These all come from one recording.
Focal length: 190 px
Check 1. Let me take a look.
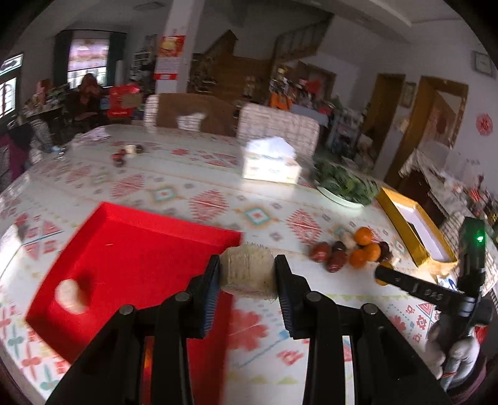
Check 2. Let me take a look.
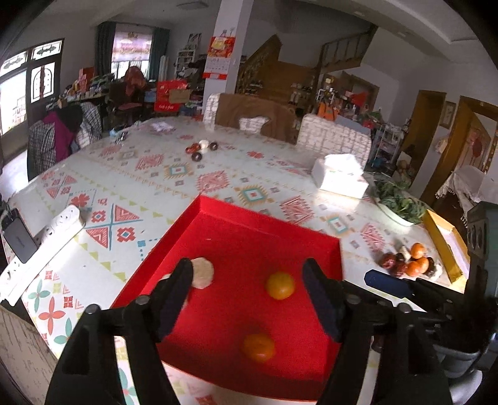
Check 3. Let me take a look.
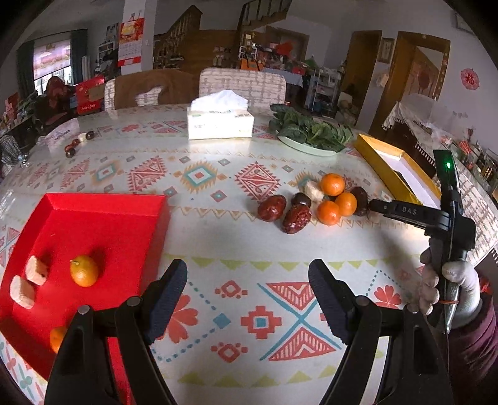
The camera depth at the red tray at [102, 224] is 0.196 m.
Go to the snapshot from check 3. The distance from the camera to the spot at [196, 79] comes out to 0.721 m.
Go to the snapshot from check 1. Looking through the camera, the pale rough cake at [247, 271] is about 0.102 m away.
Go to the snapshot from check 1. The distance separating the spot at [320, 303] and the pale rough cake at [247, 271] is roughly 0.044 m.
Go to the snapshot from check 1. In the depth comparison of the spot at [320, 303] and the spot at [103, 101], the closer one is the spot at [320, 303].
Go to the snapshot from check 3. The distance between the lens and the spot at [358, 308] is 0.065 m.
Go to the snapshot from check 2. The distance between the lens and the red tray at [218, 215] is 0.309 m.
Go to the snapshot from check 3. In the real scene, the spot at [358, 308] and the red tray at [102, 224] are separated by 0.271 m, point to point.
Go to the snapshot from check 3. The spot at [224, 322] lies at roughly 0.150 m from the camera.
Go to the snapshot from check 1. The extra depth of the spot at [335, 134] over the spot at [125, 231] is 3.239 m.
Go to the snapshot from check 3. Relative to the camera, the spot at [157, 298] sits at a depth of 0.073 m.
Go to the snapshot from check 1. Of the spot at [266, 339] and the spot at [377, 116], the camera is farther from the spot at [377, 116].
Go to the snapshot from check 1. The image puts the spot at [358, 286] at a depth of 0.258 m.
